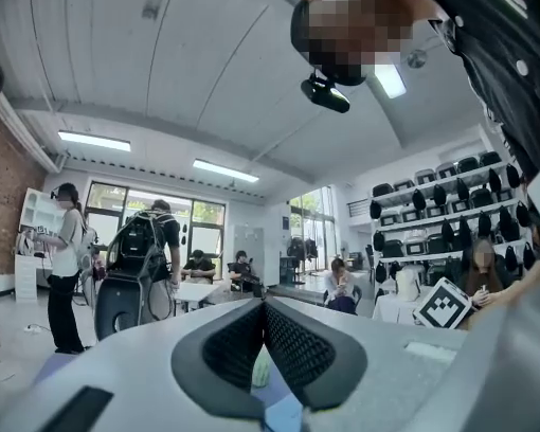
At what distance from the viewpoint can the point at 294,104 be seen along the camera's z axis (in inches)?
70.45

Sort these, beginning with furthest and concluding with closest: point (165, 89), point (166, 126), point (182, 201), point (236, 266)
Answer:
point (182, 201) > point (236, 266) > point (166, 126) > point (165, 89)

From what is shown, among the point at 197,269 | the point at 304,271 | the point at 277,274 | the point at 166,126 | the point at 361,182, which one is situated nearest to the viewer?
the point at 166,126

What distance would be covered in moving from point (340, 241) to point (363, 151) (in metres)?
4.571

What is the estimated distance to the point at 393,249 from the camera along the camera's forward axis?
1920 millimetres

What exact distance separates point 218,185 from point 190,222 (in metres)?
1.290

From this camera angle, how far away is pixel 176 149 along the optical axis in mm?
2579

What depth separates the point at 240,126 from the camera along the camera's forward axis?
2170 mm

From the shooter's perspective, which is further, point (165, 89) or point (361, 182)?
point (361, 182)

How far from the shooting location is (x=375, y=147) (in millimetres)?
2526

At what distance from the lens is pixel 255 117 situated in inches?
78.56

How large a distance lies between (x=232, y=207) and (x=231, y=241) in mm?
1141

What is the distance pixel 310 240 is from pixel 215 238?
11.657 ft

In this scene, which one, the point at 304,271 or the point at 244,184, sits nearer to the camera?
the point at 244,184

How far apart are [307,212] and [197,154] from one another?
461.6cm

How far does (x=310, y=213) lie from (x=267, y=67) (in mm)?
5481

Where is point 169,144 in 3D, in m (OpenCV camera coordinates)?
(-1.768, -1.277, 2.411)

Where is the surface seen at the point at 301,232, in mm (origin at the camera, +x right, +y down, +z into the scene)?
(1219, 642, 6175)

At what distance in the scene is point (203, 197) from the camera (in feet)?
14.031

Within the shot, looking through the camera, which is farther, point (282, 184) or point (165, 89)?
point (282, 184)

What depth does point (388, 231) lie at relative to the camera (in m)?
2.090

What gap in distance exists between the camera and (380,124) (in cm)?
195.0

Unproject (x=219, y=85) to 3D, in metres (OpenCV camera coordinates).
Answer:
(-0.560, -1.497, 1.473)
